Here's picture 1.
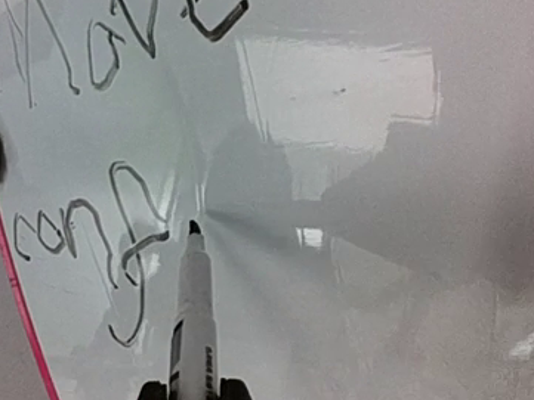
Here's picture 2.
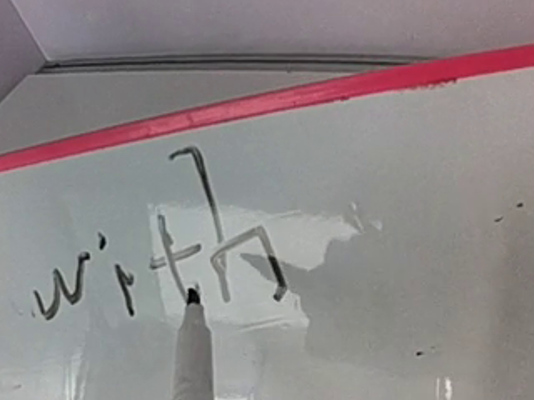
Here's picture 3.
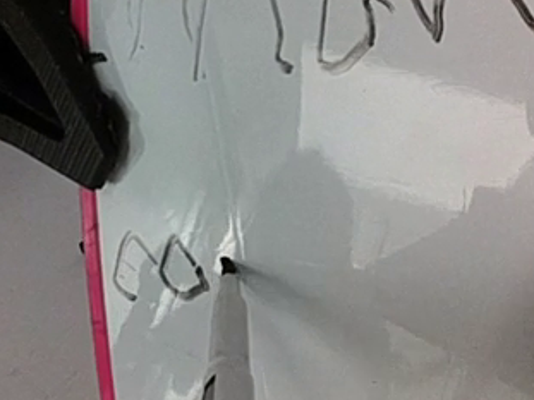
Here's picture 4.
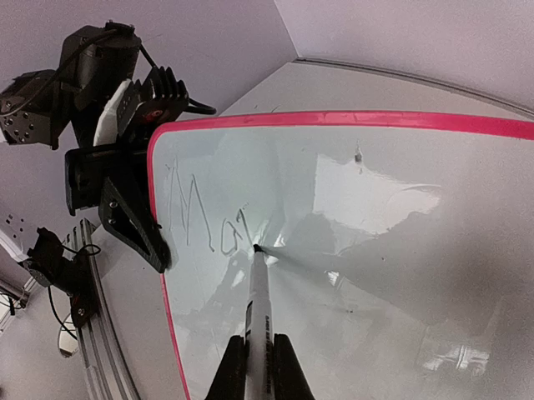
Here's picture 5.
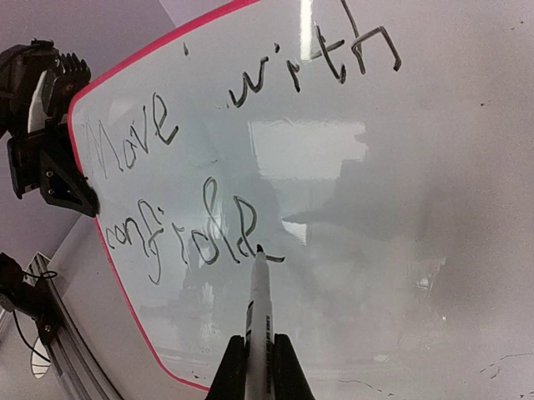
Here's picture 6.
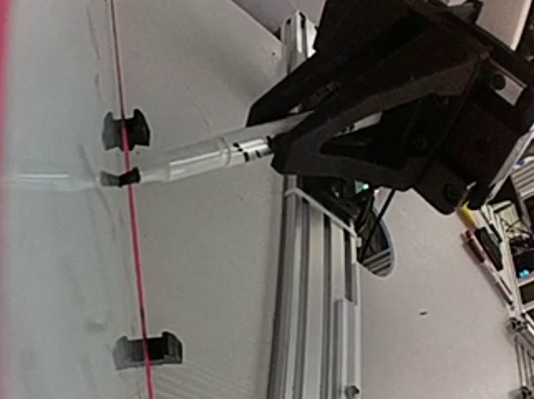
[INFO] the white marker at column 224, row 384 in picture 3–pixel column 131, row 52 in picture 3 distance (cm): 8
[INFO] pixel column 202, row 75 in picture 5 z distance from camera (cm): 15
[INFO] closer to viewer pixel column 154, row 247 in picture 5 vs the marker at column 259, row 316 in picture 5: marker at column 259, row 316 in picture 5
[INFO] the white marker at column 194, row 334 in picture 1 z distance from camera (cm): 11
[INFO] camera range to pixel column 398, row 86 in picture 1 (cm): 12
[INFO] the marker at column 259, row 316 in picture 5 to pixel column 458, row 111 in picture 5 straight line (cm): 13
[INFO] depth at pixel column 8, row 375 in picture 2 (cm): 18
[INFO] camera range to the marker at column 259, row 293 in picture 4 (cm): 11
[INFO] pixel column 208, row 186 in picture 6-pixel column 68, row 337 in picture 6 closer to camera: pixel column 68, row 337 in picture 6
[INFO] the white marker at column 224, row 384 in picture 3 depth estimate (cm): 12
